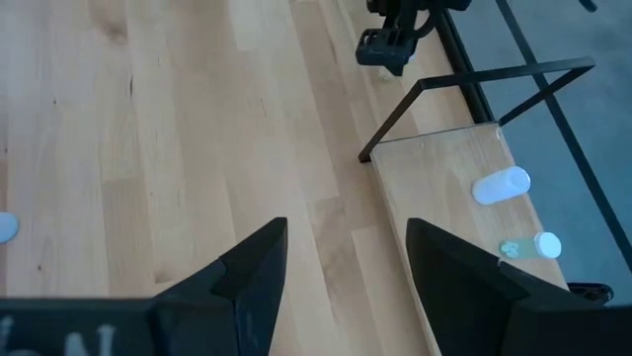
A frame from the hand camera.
<question>Under 210 millimeters from my fingertips to the small bottle near (540, 246)? Format: JSON</question>
<answer>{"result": false}</answer>
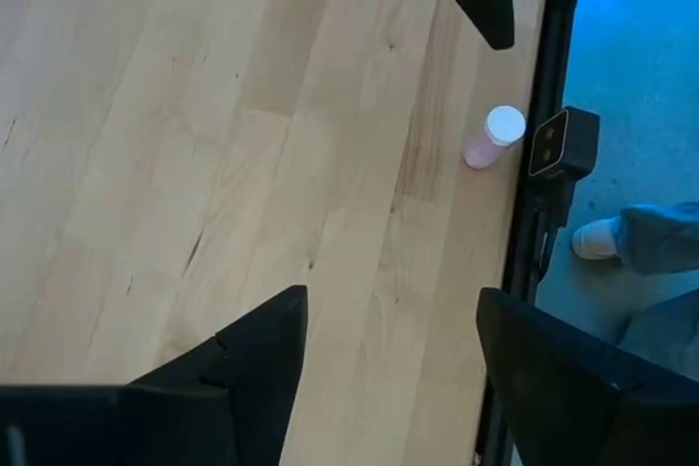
<question>Under 300 millimeters from my fingertips to the bottle? Format: JSON</question>
<answer>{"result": true}</answer>
